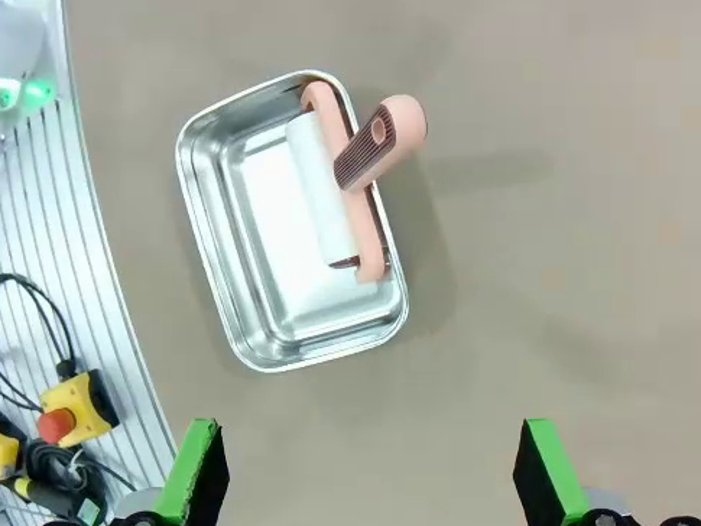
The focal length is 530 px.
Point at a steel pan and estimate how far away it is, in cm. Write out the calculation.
Position in the image: (255, 226)
Opposite edges: (247, 89), (332, 358)
Size in the image = √((332 − 247)² + (358 − 89)²) = 282 px
Real size ≈ 18.6 cm
Distance from the camera = focal length × real size ÷ size in the image = 530 × 18.6 ÷ 282 = 35.0 cm
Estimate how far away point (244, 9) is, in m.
0.37
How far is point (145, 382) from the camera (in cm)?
59.5
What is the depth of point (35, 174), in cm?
58.4
